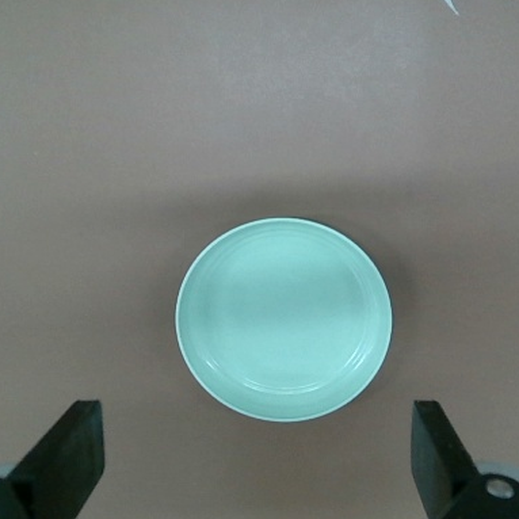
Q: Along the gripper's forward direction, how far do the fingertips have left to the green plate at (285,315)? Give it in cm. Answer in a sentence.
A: The remaining forward travel before the fingers are even with the green plate at (285,315) is 32.9 cm.
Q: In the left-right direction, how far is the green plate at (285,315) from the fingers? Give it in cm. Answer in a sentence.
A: The lateral move that lines the hand up with the green plate at (285,315) is 0.4 cm to the right.
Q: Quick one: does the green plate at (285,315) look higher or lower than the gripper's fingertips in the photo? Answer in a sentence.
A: In the photo, the green plate at (285,315) appears higher than the gripper's fingertips.
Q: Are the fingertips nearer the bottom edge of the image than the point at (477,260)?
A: Yes.
